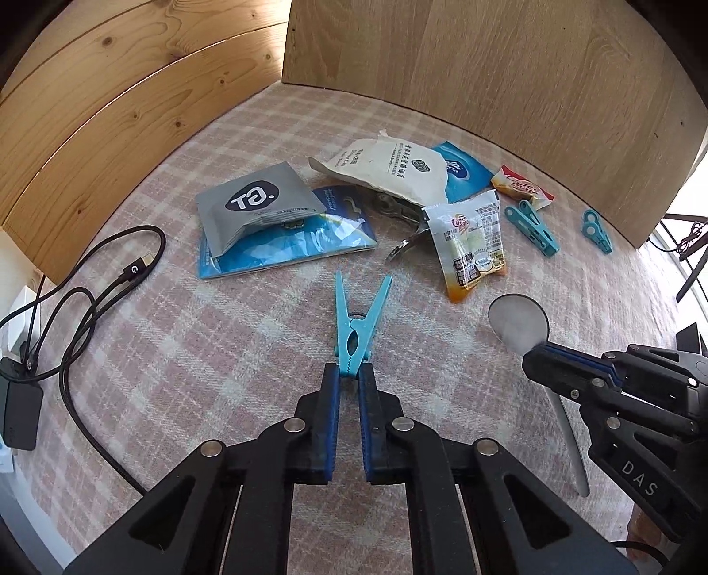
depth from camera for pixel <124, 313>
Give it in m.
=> 0.134 m
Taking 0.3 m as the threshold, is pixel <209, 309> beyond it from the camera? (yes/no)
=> No
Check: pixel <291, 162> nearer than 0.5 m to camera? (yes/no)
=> Yes
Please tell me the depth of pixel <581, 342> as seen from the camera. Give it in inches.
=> 5.8 in
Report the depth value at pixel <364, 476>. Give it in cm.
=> 11.2 cm
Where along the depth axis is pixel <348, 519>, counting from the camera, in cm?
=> 10.1 cm
